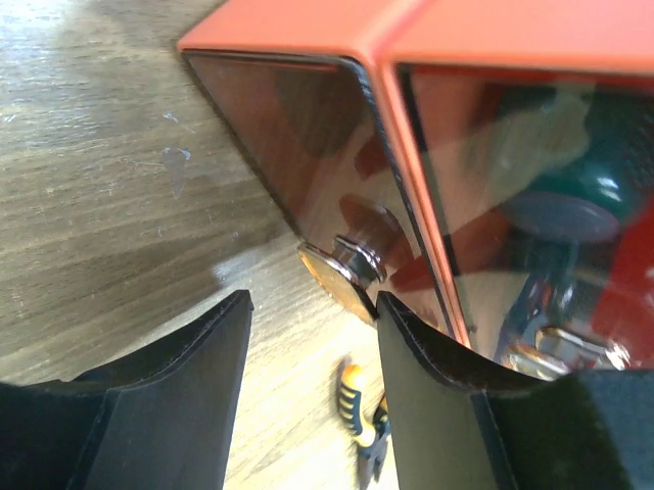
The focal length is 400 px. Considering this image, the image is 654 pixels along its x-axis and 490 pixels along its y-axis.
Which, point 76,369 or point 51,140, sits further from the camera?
point 76,369

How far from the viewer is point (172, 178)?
12.7 centimetres

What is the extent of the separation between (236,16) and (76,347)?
0.358 ft

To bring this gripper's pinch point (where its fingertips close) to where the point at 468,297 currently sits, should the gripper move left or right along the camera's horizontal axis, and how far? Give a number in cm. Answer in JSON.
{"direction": "right", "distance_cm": 4.5}

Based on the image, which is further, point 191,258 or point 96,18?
point 191,258

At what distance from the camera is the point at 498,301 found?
0.10 meters

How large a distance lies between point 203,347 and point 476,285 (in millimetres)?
70

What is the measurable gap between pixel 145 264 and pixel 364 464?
0.852 feet

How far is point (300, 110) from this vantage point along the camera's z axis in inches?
3.66

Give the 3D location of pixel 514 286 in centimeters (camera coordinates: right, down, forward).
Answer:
(4.4, 0.9, 9.5)

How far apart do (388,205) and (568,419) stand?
71mm

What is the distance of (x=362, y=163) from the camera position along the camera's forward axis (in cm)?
9.3

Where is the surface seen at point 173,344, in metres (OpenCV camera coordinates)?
(-0.037, 0.022, 0.094)

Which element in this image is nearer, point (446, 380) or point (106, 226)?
point (446, 380)

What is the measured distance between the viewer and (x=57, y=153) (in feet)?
0.34

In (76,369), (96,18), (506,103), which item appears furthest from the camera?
(76,369)

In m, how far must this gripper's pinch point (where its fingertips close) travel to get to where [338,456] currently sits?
0.18

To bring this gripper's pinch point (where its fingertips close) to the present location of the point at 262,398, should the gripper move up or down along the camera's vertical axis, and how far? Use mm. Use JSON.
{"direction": "down", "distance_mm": 55}

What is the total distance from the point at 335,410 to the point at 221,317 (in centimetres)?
16.7

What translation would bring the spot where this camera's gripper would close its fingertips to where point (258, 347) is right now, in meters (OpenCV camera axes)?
(-0.026, 0.026, 0.034)

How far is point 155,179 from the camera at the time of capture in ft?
0.41

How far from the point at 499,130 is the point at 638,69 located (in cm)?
2.0

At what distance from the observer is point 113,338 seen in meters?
0.13

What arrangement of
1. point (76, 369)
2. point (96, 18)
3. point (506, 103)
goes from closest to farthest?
point (506, 103) < point (96, 18) < point (76, 369)

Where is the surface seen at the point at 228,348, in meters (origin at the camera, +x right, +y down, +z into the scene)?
(-0.029, 0.028, 0.113)

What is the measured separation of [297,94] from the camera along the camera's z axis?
0.289ft

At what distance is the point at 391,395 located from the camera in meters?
0.11
